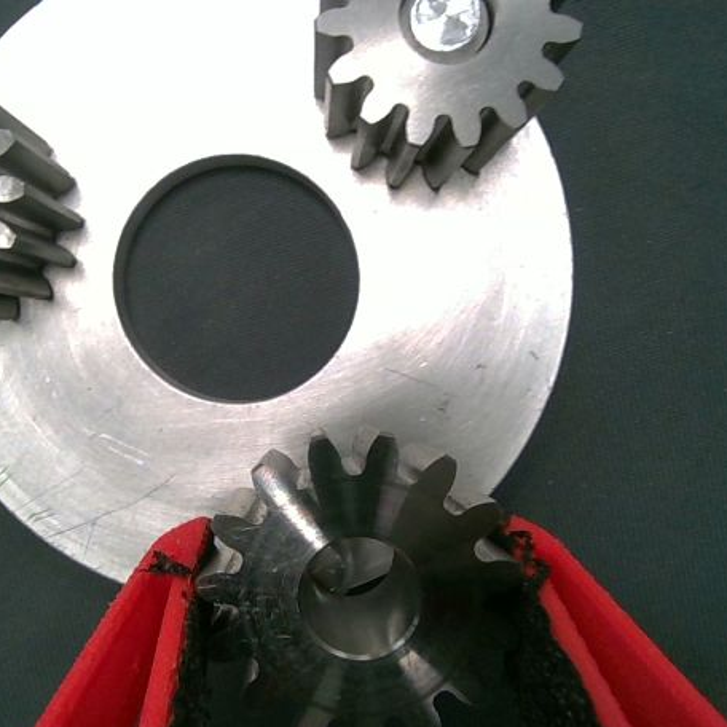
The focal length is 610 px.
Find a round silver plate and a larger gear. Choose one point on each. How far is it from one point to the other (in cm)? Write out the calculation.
Round silver plate: at (101, 455), depth: about 13.2 cm
Larger gear: at (334, 625), depth: about 8.2 cm
Difference across the image: about 5.0 cm
Depth difference = 13.2 - 8.2 = 5.0 cm
Distance = sqrt(difference across the image^2 + depth difference^2) = sqrt(5.0^2 + 5.0^2) = 7.1 cm
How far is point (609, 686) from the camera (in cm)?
6.9
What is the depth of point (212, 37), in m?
0.126
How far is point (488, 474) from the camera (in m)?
0.131
